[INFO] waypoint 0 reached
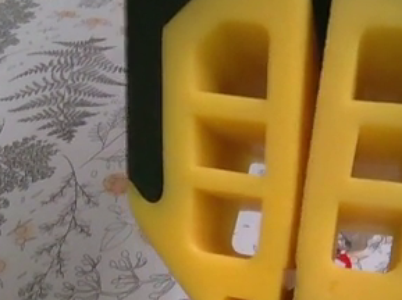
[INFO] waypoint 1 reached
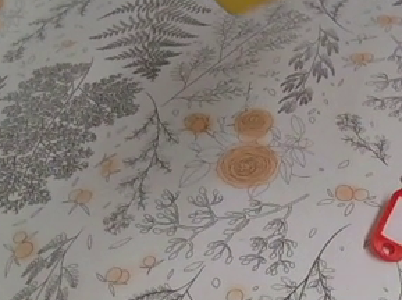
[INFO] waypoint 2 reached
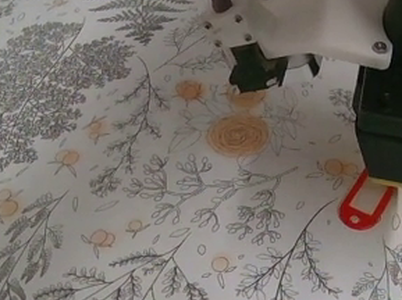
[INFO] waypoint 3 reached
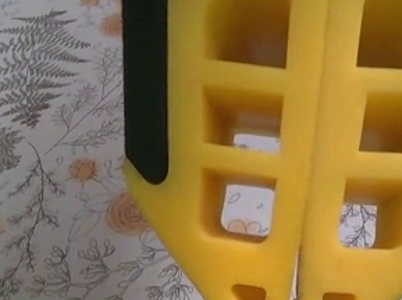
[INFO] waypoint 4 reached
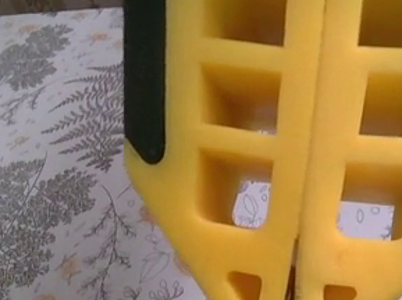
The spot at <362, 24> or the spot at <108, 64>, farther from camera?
spot at <108, 64>
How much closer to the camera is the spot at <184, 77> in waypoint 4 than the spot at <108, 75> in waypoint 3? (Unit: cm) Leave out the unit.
38.0
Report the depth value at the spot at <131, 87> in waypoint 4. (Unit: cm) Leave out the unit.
7.4
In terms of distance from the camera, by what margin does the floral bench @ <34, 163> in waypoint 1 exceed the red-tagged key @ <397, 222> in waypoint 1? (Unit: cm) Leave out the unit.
9.0
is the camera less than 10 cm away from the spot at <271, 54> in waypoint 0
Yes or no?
Yes
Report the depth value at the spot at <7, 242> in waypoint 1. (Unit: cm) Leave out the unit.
33.2
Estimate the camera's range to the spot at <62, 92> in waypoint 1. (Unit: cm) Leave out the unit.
43.5
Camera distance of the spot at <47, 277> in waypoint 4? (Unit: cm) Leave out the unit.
36.4
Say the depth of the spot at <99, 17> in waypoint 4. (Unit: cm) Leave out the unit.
63.8
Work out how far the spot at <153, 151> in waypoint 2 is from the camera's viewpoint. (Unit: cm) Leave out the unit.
34.6
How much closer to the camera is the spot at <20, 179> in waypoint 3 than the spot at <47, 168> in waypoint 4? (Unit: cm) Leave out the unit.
7.1
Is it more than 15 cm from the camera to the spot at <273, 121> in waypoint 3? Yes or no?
No
